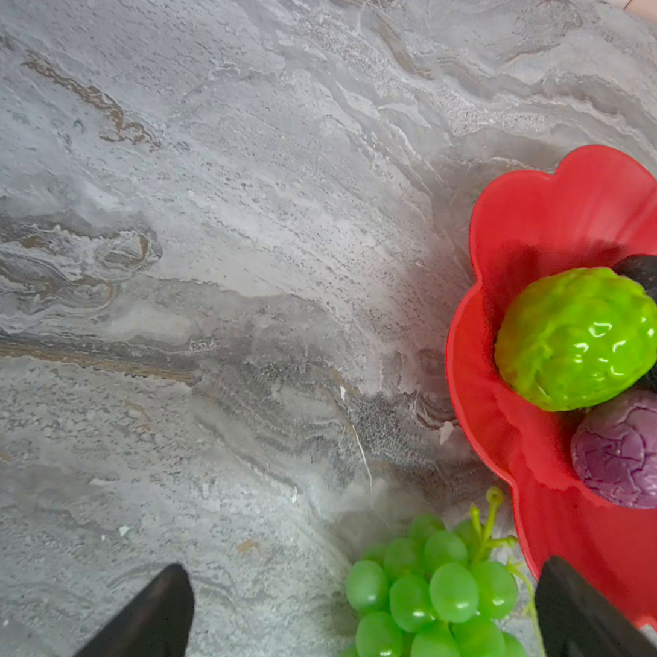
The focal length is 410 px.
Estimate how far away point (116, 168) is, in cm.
20.3
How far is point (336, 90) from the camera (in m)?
0.26
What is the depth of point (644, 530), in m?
0.24
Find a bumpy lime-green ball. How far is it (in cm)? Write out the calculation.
Pixel: (578, 338)
Endpoints: (559, 274), (596, 404)
Size in pixels = sqrt((596 - 559)**2 + (404 - 274)**2) = 135 px
Real size ~ 6.5 cm
Depth = focal length * real size / size in pixels = 410 * 6.5 / 135 = 19.7 cm
